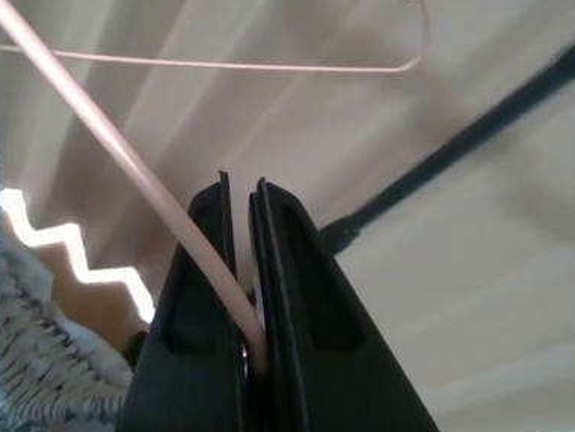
the spot at pixel (485, 233) further than 500 millimetres from cam
A. No
B. Yes

B

How far is the spot at pixel (121, 275) from me, looking through this camera?
A. 7646 millimetres
B. 3940 millimetres
C. 1046 millimetres
D. 2030 millimetres

C

Tell me the distance from the viewpoint to the spot at pixel (572, 180).
A. 692 millimetres
B. 486 millimetres

A

does the spot at pixel (488, 408) exceed 2000 millimetres in distance from the camera
A. Yes
B. No

B

what is distance of the spot at pixel (202, 15) to the camera
A. 1156 millimetres
B. 600 millimetres

B

If you stretched a string from the spot at pixel (202, 15) straight to the spot at pixel (485, 233), how long would it be?
A. 1117 millimetres
B. 514 millimetres

B

